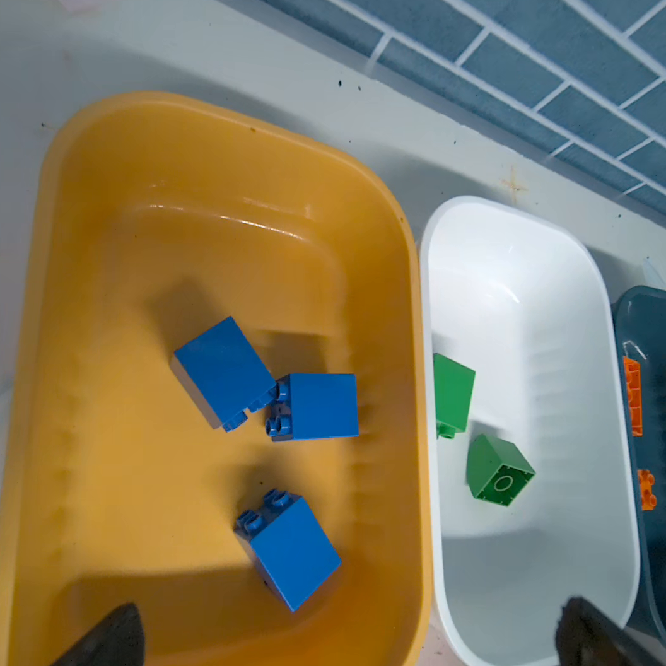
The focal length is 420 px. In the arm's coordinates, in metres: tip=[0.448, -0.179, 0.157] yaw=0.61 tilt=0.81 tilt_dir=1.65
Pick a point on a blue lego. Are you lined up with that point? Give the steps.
Blue lego: pixel (282, 537)
Going straight down, the gripper lands at: (212, 535)
Gap right in the image ~ 0.025 m
Gap up in the image ~ 0.001 m
Image right, in the arm's axes = (cos(yaw), sin(yaw)) = (cos(0.61), sin(0.61)) = (0.820, 0.573)
Image up, in the arm's axes = (-sin(yaw), cos(yaw)) = (-0.573, 0.820)
Move = gap right * image right + gap up * image up = 0.025 * (0.820, 0.573) + 0.001 * (-0.573, 0.820) = (0.020, 0.015) m
New position = tip + move = (0.448, -0.179) + (0.020, 0.015) = (0.468, -0.164) m
Length of the move = sqrt(0.020**2 + 0.015**2) = 0.025 m
Lined up (within 0.02 m)? 0.025 >= 0.02, so no
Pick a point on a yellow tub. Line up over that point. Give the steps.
Yellow tub: pixel (202, 216)
Going straight down, the gripper lands at: (212, 535)
Gap right in the image ~ -0.016 m
Gap up in the image ~ 0.158 m
Image right, in the arm's axes = (cos(yaw), sin(yaw)) = (cos(0.61), sin(0.61)) = (0.820, 0.573)
Image up, in the arm's axes = (-sin(yaw), cos(yaw)) = (-0.573, 0.820)
Move = gap right * image right + gap up * image up = -0.016 * (0.820, 0.573) + 0.158 * (-0.573, 0.820) = (-0.104, 0.120) m
New position = tip + move = (0.448, -0.179) + (-0.104, 0.120) = (0.344, -0.059) m
Length of the move = sqrt((-0.104)**2 + 0.120**2) = 0.159 m
Lined up before moving (within 0.02 m)? 0.159 >= 0.02, so no
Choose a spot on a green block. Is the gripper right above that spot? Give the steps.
Green block: pixel (501, 473)
Going straight down, the gripper lands at: (212, 535)
Gap right in the image ~ 0.178 m
Gap up in the image ~ 0.026 m
Image right, in the arm's axes = (cos(yaw), sin(yaw)) = (cos(0.61), sin(0.61)) = (0.820, 0.573)
Image up, in the arm's axes = (-sin(yaw), cos(yaw)) = (-0.573, 0.820)
Move = gap right * image right + gap up * image up = 0.178 * (0.820, 0.573) + 0.026 * (-0.573, 0.820) = (0.131, 0.123) m
New position = tip + move = (0.448, -0.179) + (0.131, 0.123) = (0.579, -0.056) m
Length of the move = sqrt(0.131**2 + 0.123**2) = 0.180 m
Lined up (within 0.02 m)? 0.180 >= 0.02, so no
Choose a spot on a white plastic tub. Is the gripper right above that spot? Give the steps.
White plastic tub: pixel (518, 318)
Going straight down, the gripper lands at: (212, 535)
Gap right in the image ~ 0.226 m
Gap up in the image ~ 0.137 m
Image right, in the arm's axes = (cos(yaw), sin(yaw)) = (cos(0.61), sin(0.61)) = (0.820, 0.573)
Image up, in the arm's axes = (-sin(yaw), cos(yaw)) = (-0.573, 0.820)
Move = gap right * image right + gap up * image up = 0.226 * (0.820, 0.573) + 0.137 * (-0.573, 0.820) = (0.107, 0.242) m
New position = tip + move = (0.448, -0.179) + (0.107, 0.242) = (0.555, 0.063) m
Length of the move = sqrt(0.107**2 + 0.242**2) = 0.265 m
Lined up (within 0.02 m)? 0.265 >= 0.02, so no
